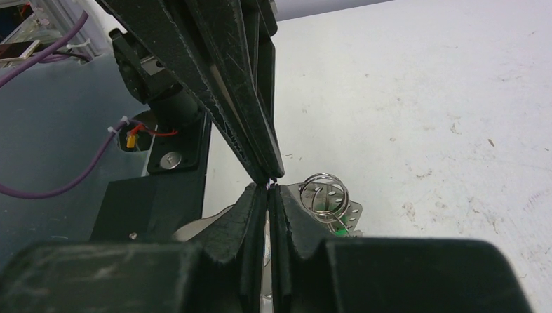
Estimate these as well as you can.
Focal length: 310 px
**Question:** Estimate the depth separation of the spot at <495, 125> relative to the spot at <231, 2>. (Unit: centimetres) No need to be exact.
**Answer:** 27

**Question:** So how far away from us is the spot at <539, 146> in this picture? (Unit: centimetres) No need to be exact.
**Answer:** 34

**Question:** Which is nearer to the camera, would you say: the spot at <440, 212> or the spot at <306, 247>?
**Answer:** spot at <306, 247>

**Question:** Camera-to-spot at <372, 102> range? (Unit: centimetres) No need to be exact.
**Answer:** 43

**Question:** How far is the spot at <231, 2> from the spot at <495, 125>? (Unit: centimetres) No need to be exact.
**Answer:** 39

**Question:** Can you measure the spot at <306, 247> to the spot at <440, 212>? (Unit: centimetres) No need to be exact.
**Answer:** 29

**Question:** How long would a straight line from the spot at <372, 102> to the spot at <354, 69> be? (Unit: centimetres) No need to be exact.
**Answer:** 8

